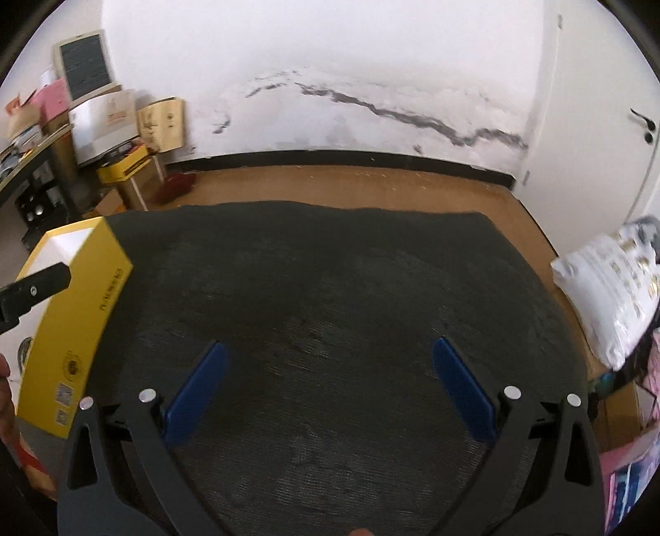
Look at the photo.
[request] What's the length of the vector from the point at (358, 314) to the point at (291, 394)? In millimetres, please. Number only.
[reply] 113
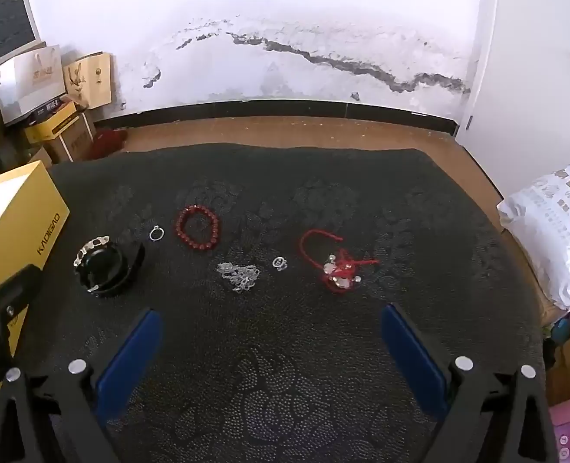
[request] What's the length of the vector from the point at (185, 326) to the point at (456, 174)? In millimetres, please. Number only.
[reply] 1469
